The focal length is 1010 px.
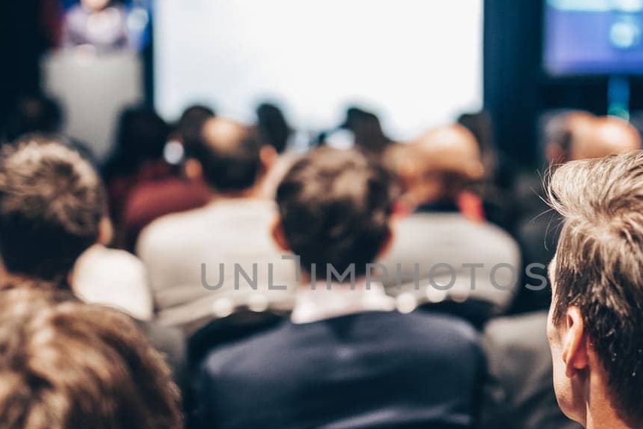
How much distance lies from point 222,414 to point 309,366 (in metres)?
0.19

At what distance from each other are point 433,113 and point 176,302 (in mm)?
5140

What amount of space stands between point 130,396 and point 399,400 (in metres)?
1.12

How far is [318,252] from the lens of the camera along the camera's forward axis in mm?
2176

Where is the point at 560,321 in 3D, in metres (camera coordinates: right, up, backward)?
(0.26, -0.11, -1.07)

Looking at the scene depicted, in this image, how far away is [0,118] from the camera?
7.55 m

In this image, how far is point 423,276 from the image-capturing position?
3.41 meters

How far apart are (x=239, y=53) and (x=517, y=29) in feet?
8.31

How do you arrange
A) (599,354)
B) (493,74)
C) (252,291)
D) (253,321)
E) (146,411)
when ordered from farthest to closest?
(493,74)
(252,291)
(253,321)
(599,354)
(146,411)

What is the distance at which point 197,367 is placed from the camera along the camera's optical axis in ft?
7.38

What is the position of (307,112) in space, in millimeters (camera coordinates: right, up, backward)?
(-106, 802, -8067)

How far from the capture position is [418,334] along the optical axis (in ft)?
6.31

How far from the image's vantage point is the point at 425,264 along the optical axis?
340 centimetres

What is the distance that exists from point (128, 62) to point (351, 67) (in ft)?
6.39

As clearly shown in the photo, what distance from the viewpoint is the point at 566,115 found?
633 cm

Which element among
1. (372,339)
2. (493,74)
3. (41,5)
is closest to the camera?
(372,339)

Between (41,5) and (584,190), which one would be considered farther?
(41,5)

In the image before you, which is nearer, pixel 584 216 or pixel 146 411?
pixel 146 411

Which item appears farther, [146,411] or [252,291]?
[252,291]

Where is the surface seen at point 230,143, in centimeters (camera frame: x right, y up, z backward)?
(-32, 25, -359)

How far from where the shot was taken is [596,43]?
7.83 metres

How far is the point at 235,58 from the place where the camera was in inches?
311

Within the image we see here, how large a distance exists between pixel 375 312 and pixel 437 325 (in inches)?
5.1
